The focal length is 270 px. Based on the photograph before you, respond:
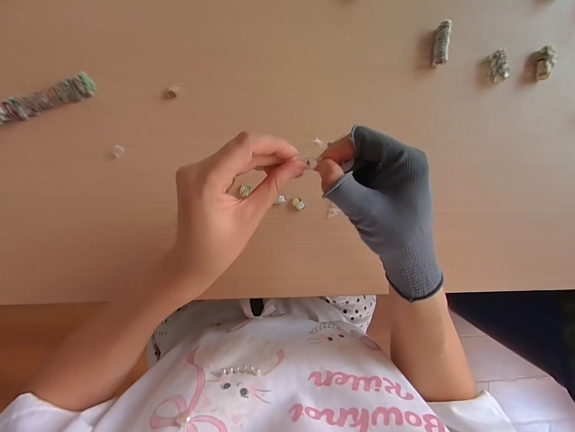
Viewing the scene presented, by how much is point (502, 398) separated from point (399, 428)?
1662 millimetres

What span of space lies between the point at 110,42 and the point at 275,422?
1.282 ft

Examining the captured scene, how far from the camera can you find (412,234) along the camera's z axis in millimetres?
192

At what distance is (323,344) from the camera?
28.1 centimetres

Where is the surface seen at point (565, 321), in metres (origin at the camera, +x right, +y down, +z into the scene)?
(0.579, 0.219, 0.557)

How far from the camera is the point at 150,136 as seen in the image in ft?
0.988

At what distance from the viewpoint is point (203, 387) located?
0.217 meters

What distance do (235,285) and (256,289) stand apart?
0.084 feet

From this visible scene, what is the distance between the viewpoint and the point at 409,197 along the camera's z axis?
0.625 ft

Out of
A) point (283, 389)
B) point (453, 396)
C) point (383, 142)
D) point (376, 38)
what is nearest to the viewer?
point (383, 142)

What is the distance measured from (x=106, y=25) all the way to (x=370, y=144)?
304mm

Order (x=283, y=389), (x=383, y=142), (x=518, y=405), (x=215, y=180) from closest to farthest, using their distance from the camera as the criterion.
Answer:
1. (x=215, y=180)
2. (x=383, y=142)
3. (x=283, y=389)
4. (x=518, y=405)

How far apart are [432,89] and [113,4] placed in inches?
14.47

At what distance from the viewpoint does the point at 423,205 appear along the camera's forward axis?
0.634 ft

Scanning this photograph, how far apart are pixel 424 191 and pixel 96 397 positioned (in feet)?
1.066

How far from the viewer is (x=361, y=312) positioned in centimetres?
51.3

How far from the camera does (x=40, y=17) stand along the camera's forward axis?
270 millimetres

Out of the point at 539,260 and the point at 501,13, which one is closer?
the point at 501,13

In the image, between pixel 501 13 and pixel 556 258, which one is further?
pixel 556 258

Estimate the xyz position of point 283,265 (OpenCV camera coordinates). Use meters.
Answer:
(-0.005, 0.057, 0.307)

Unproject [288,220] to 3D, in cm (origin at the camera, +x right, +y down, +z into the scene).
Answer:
(0.1, 0.5, 30.5)

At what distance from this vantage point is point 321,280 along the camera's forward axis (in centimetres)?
30.1
